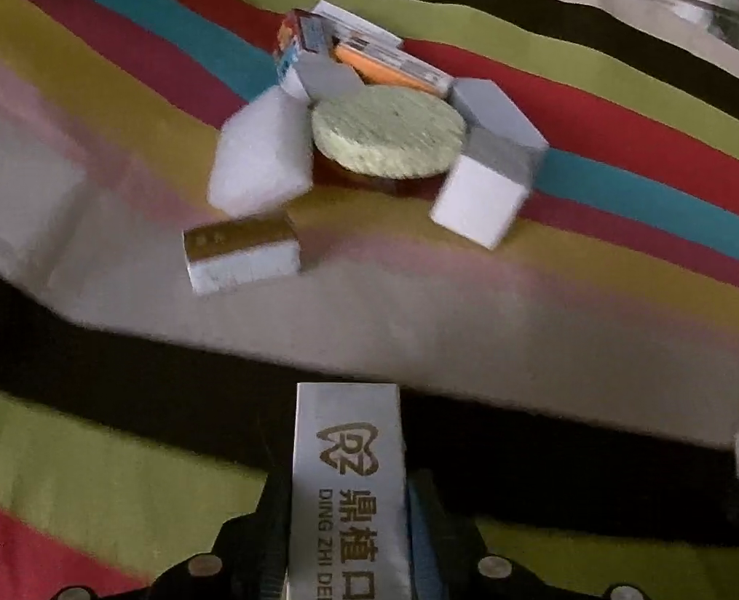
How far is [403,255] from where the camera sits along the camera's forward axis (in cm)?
19.6

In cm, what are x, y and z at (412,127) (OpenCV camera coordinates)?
(2.2, -8.7, 21.4)

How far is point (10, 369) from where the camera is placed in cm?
13.8

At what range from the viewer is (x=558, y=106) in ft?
0.98

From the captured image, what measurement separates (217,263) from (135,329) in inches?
1.64

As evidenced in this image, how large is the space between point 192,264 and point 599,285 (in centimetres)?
17.8

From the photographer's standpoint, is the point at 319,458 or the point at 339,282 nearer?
the point at 319,458

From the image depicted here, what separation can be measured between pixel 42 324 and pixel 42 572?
0.348ft

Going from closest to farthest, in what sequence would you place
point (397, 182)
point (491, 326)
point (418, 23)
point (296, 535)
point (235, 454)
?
point (296, 535)
point (235, 454)
point (491, 326)
point (397, 182)
point (418, 23)

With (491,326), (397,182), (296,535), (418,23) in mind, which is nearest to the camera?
(296,535)

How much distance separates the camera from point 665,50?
0.882 feet

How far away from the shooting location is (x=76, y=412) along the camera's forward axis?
0.424 feet

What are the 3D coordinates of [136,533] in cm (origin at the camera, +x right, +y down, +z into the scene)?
(-6.6, 6.4, 10.2)

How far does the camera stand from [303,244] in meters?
0.20

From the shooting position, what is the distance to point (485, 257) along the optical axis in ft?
0.66

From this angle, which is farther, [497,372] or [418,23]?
[418,23]

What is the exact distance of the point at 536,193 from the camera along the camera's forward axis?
25.2 centimetres

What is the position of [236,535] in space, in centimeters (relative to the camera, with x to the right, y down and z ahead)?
(-2.7, 4.7, 7.8)

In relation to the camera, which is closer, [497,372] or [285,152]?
[497,372]

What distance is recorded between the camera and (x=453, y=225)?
0.21 meters

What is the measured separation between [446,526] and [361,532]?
0.02 m

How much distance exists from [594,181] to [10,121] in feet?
1.11

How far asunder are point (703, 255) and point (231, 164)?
0.28m
